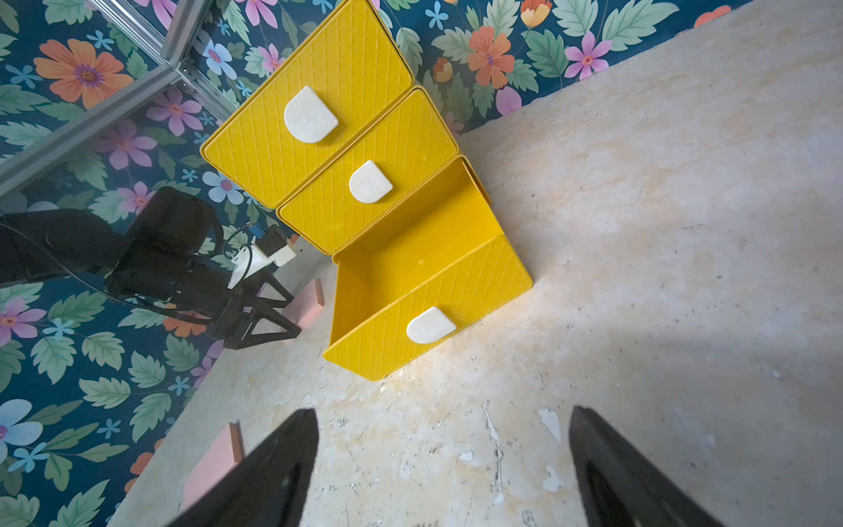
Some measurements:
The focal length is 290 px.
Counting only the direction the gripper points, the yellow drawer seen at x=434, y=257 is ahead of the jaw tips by 0.249 metres.
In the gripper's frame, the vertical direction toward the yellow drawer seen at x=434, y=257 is down.
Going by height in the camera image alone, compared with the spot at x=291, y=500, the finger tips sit higher.
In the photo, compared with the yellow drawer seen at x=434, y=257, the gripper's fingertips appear lower.
